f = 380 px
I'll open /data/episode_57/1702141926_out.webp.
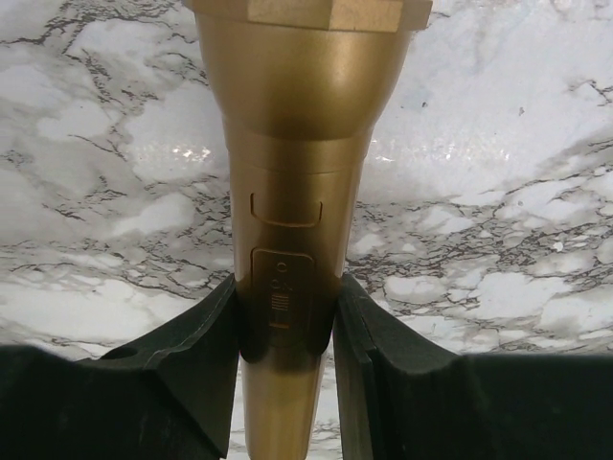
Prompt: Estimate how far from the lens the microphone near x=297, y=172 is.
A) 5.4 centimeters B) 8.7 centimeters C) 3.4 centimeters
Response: B

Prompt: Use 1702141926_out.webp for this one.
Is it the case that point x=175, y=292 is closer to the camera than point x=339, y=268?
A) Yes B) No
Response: B

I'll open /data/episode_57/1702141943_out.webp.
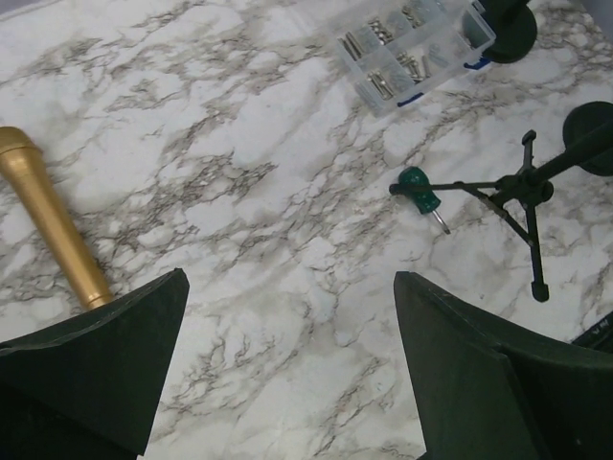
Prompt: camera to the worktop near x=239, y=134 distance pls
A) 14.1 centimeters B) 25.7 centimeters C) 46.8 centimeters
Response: C

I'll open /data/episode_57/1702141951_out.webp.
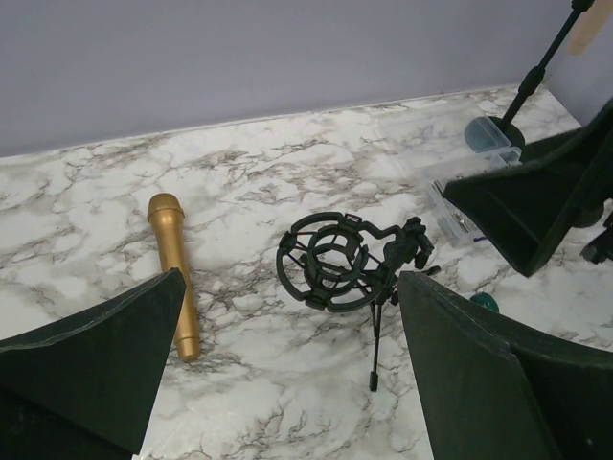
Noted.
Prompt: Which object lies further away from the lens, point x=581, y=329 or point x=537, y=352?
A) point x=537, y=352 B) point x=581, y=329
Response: B

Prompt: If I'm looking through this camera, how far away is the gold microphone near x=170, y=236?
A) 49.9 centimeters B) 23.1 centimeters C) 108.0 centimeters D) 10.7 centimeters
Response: A

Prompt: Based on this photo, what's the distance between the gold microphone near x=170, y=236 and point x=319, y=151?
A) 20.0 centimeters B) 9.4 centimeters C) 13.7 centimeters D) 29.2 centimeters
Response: D

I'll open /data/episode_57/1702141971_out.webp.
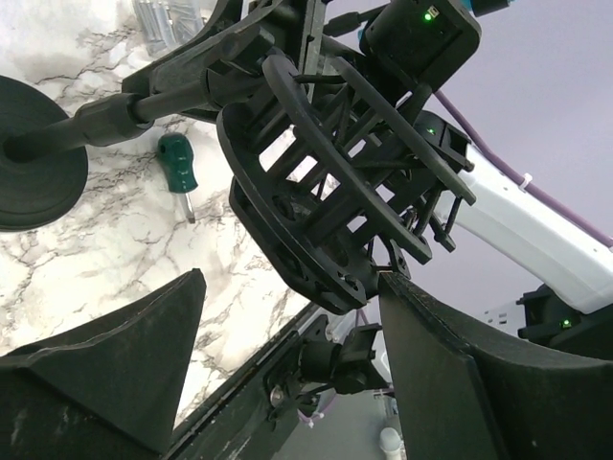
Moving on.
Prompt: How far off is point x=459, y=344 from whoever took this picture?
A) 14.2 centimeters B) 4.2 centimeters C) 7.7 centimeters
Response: C

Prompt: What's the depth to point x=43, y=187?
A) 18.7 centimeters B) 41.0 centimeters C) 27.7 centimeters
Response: C

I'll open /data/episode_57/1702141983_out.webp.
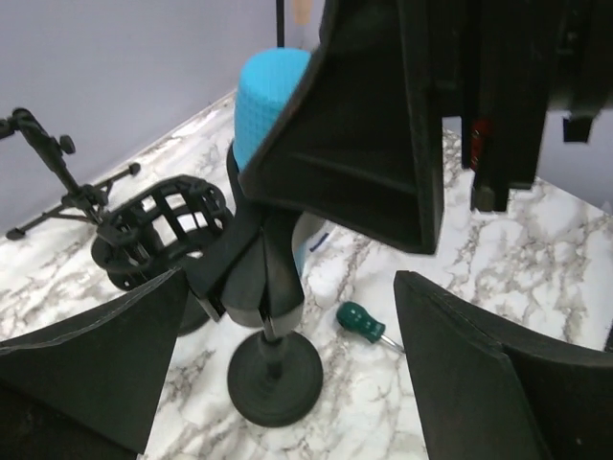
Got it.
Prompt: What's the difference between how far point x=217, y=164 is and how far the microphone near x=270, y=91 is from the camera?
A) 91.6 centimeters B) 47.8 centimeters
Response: B

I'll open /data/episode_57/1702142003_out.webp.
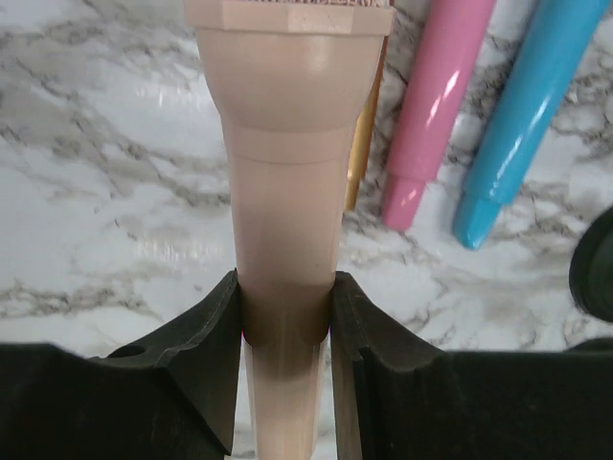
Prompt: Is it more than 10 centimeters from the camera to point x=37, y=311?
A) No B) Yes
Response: B

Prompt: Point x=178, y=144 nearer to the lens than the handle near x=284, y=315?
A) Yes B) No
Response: B

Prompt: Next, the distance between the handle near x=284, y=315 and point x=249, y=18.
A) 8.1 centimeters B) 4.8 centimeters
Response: A

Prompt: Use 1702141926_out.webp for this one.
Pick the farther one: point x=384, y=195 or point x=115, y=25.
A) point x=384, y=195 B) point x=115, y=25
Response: A

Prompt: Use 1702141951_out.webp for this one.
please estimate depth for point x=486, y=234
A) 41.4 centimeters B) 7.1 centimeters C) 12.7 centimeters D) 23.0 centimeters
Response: D

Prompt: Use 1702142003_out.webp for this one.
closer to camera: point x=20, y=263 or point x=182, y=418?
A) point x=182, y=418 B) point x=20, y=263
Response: A

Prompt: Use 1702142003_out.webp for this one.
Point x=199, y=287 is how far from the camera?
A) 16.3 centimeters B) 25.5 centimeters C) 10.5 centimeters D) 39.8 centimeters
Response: B

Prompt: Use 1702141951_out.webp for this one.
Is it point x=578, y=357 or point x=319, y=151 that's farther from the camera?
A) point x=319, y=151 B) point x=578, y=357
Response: A

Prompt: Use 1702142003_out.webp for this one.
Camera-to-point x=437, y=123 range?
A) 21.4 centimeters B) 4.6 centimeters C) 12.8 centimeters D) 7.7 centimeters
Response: A

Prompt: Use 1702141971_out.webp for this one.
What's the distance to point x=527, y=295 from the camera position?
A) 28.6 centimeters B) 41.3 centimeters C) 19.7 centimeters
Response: B

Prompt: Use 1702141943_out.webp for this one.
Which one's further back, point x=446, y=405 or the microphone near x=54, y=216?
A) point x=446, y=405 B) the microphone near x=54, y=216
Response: B

